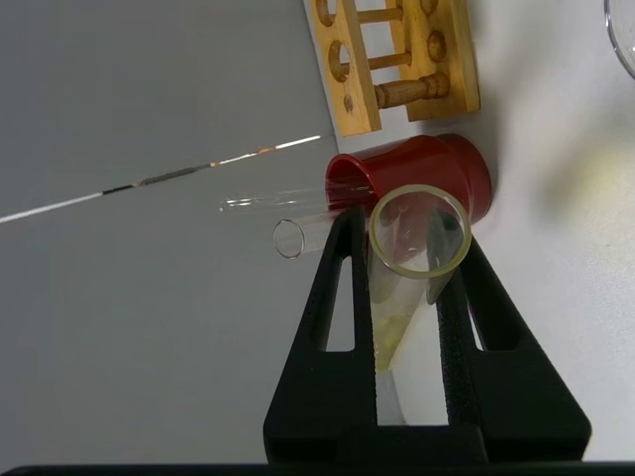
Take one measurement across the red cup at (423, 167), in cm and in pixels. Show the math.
True span ≈ 9.2 cm
Opposite edges: (358, 152), (490, 184)
Apparent span = √((490 − 358)² + (184 − 152)²) = 136 px
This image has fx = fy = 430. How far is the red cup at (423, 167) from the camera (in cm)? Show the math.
Distance from the camera = focal length × true span ÷ apparent span = 430 × 9.2 ÷ 136 = 29.1 cm
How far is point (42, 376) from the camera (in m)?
0.369
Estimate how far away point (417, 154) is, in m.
0.269
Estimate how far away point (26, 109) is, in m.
0.336
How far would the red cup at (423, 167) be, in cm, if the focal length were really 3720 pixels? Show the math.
Distance from the camera = focal length × true span ÷ apparent span = 3720 × 9.2 ÷ 136 = 251.6 cm
